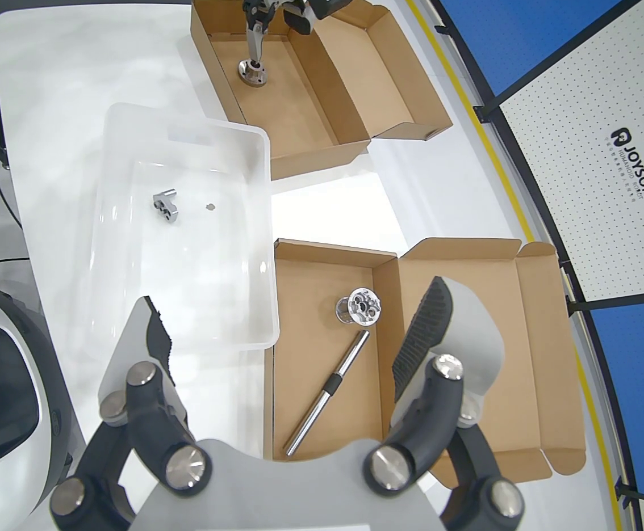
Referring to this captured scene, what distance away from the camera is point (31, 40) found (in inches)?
13.47

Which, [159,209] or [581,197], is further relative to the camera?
[581,197]

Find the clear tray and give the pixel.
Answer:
(116,116)

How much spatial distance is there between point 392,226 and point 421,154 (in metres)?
1.221

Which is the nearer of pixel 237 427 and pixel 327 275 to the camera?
pixel 237 427

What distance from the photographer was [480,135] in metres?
1.870

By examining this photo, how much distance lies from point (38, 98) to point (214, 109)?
249mm

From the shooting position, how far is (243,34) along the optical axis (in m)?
0.519

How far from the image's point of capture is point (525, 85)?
167.8 cm

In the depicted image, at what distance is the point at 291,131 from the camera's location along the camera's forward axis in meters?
0.512

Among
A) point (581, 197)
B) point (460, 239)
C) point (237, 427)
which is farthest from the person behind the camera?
point (581, 197)

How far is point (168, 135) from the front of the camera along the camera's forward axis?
0.360 m

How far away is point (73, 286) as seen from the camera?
308 millimetres

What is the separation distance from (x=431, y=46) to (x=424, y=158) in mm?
989

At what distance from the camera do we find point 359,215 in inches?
20.93

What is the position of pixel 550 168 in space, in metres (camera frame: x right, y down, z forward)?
(1.435, -0.602, 1.736)

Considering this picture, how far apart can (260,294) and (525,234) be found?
2.041 m

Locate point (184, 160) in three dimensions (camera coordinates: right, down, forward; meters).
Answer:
(-0.216, -0.160, 0.401)
